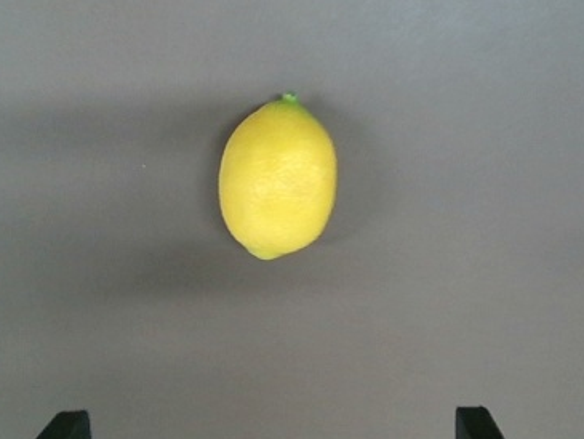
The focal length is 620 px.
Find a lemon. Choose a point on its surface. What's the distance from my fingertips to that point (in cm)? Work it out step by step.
Where the fingertips would meet: pixel (275, 417), depth ≈ 16.4 cm
Lemon: pixel (277, 169), depth ≈ 33.5 cm
Ahead = object depth - fingertip depth = 33.5 - 16.4 = 17.1 cm
Right of the fingertips ≈ -1.0 cm
Down from the fingertips ≈ -7.2 cm
Distance = √(ahead² + right² + down²) = √(17.1² + (-1.0)² + (-7.2)²) = 18.6 cm
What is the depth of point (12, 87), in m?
0.379
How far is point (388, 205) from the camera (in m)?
0.395
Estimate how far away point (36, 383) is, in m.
0.425
